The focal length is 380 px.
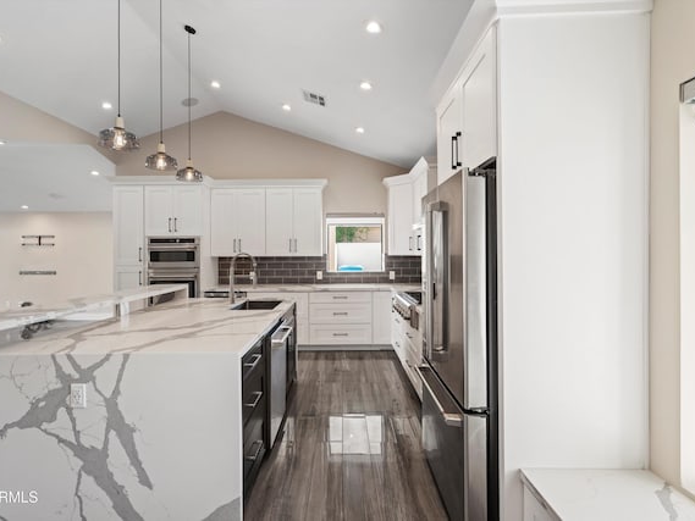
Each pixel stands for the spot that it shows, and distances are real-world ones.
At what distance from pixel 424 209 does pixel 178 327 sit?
5.28 feet

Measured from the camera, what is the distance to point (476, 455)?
1.53m

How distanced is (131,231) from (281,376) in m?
3.51

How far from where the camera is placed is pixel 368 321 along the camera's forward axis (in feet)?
17.0

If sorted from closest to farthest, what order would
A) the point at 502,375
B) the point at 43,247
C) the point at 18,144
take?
the point at 502,375, the point at 18,144, the point at 43,247

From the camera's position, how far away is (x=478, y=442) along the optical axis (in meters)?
1.53

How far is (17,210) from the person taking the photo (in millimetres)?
7805

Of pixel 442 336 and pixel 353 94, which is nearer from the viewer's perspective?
pixel 442 336

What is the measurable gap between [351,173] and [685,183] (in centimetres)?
472

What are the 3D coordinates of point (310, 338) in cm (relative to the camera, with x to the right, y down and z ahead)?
(-50, 107, 515)

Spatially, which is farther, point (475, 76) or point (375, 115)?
point (375, 115)

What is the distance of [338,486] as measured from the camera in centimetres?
213

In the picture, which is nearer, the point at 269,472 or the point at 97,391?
the point at 97,391

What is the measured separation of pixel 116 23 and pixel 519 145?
3878mm

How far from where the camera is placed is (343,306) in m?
5.18

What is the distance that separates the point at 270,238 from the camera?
5.41m

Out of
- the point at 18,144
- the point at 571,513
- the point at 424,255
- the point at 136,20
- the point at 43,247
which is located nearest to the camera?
the point at 571,513

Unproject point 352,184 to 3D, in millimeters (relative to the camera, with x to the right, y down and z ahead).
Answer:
(73, -1159, 5776)

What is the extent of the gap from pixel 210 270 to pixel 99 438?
12.9 ft

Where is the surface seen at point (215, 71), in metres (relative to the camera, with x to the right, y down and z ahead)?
(-1.54, -2.21, 4.36)

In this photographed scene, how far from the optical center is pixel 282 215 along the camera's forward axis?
540 cm

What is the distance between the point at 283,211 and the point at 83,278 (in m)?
5.58

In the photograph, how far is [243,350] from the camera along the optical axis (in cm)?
174
